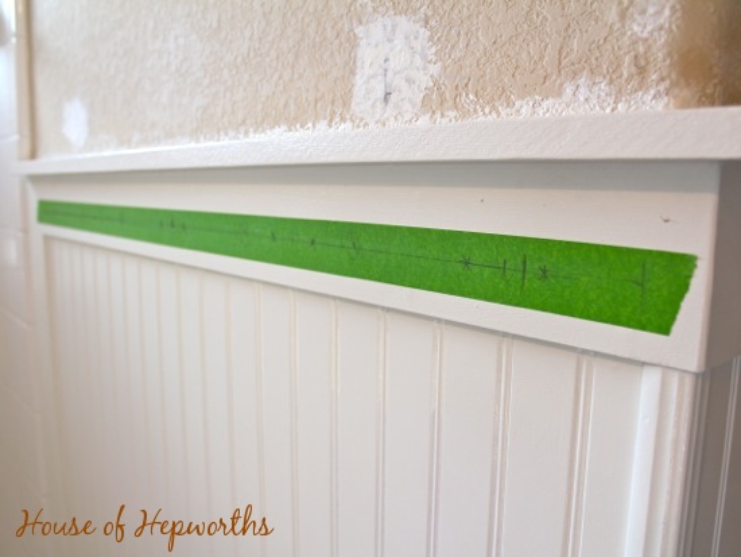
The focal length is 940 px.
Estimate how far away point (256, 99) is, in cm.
100.4
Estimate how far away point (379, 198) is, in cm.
85.5
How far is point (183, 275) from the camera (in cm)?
116.6
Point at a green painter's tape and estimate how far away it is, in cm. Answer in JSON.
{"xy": [426, 260], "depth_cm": 82.4}
